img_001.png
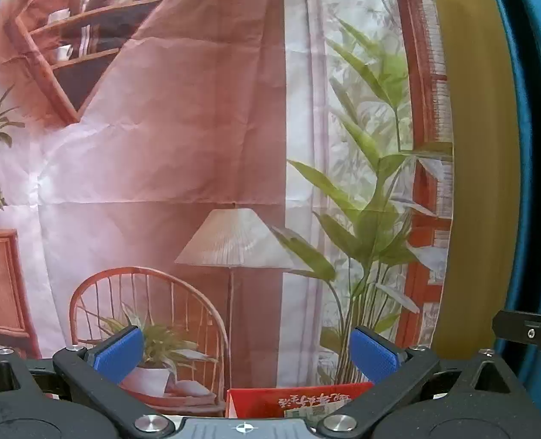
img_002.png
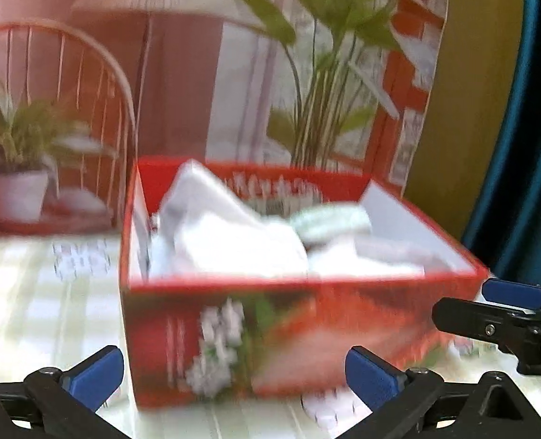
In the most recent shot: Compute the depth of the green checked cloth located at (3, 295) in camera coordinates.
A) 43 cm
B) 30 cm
B)
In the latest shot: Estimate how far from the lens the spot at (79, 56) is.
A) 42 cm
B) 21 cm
A)
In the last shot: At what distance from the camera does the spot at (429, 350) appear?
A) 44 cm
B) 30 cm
B)
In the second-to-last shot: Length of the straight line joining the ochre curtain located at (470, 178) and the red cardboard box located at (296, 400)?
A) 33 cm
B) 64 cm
B)
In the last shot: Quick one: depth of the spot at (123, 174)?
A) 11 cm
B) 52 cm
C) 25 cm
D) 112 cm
B)
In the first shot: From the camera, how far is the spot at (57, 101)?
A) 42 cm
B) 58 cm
B)
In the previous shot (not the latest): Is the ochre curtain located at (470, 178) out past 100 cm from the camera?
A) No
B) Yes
A)
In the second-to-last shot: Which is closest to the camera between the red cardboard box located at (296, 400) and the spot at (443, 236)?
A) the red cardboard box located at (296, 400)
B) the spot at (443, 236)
A)
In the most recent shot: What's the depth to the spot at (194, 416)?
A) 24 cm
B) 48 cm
A)
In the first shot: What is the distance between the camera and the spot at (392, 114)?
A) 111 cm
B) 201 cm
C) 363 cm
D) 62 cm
D)
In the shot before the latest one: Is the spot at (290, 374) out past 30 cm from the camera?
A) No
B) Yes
B)
